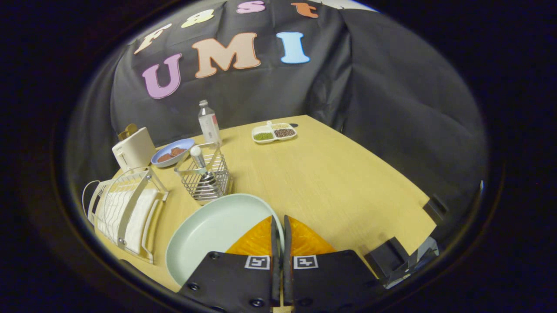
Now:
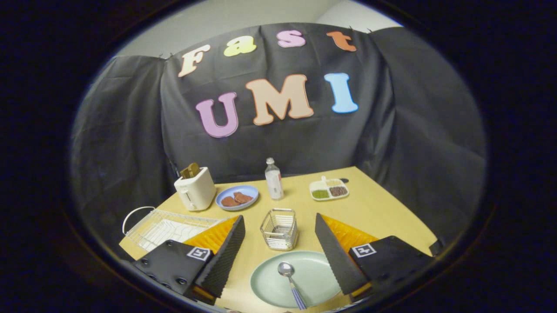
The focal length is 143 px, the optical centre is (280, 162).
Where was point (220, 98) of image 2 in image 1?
[165, 61]
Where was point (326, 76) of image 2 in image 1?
[279, 34]
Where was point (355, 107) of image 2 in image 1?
[306, 59]
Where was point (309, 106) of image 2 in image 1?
[256, 58]
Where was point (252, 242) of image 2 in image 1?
[179, 197]
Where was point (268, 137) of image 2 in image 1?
[211, 90]
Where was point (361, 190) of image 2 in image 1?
[313, 133]
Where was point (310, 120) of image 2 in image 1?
[256, 71]
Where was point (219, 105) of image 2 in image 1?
[163, 67]
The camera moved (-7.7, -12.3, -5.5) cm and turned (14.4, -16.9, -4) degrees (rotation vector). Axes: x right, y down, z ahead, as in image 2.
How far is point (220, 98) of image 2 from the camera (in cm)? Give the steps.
Same point in image 1: (165, 61)
Lens distortion: too large to triangulate
Estimated depth ~ 81.0 cm
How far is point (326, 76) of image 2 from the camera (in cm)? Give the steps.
Same point in image 1: (279, 34)
Lens distortion: too large to triangulate
Estimated depth ~ 72.8 cm
